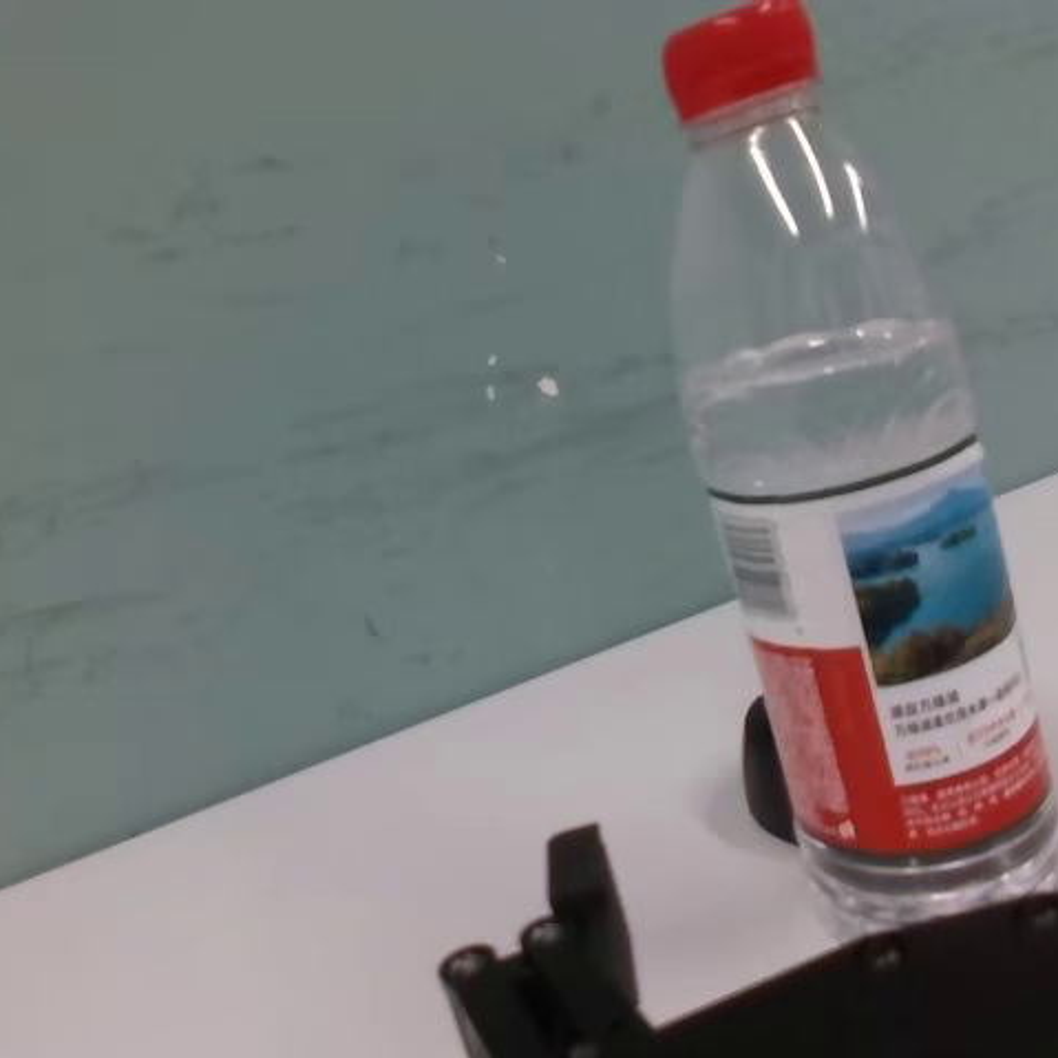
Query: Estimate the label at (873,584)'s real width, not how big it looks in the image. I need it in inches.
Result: Around 2.3 in across.
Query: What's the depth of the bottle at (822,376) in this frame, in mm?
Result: 279 mm from the camera.
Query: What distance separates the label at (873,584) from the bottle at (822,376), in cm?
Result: They're about 4.6 cm apart.
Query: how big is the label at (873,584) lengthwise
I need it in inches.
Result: About 3.4 in.
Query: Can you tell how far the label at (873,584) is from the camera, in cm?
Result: The camera is 28.8 cm from the label at (873,584).
